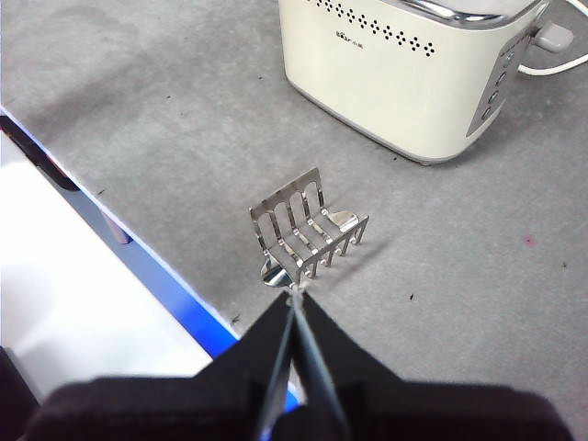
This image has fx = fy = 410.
### Suppose a straight sweep across the picture passes the grey lever and then the toaster. Does it end on the left or right side?
left

### Does a rightward nudge carry the grey lever away from the centre or toward the centre of the image?
away from the centre

### To slide the toaster toward the centre of the photo, which side of it should I push, left or right?
right

